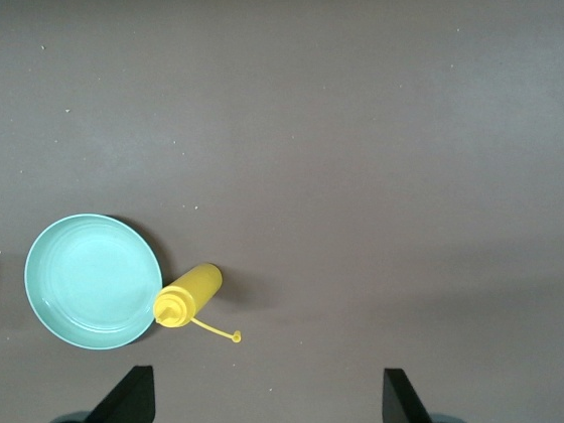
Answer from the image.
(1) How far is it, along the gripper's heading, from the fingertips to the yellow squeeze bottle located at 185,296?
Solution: About 0.263 meters.
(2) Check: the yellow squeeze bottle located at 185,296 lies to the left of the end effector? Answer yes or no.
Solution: Yes.
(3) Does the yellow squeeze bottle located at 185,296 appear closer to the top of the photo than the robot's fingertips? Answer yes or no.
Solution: Yes.
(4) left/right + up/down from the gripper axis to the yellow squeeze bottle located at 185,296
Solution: Left 0.111 meters, down 0.038 meters.
